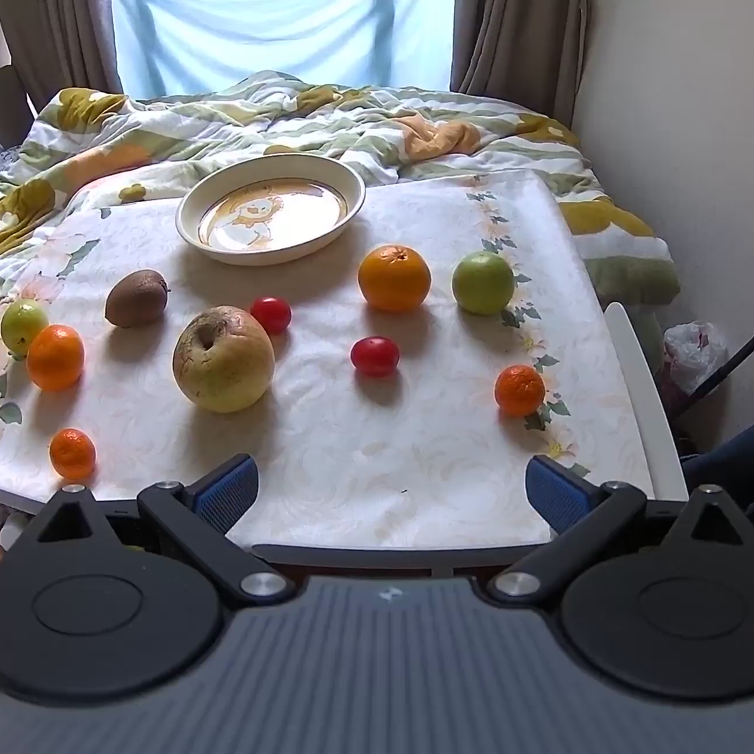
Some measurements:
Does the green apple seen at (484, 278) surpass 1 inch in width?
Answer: Yes.
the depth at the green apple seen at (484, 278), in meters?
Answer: Maybe 0.332 meters.
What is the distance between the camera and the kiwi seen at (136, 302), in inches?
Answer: Looks like 12.4 inches.
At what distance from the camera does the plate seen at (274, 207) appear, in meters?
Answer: About 0.439 meters from the camera.
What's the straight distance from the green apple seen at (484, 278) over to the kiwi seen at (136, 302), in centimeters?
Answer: Best guess: 28.6 centimeters.
